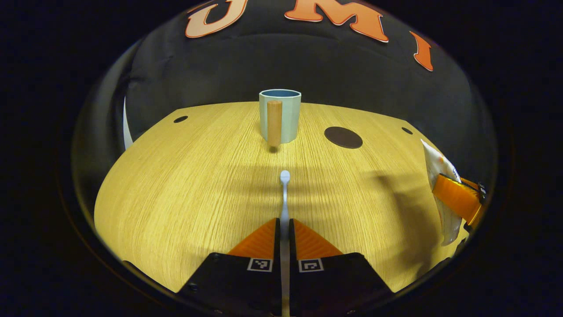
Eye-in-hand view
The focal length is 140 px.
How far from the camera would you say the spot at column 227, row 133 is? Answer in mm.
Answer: around 339 mm
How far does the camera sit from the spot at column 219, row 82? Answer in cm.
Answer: around 41.8 cm
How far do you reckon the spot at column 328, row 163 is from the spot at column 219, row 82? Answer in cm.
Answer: around 50.3 cm
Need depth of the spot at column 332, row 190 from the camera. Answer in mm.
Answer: around 212 mm
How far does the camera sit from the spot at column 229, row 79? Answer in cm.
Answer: around 41.3 cm
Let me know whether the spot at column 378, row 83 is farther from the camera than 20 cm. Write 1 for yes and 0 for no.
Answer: 1
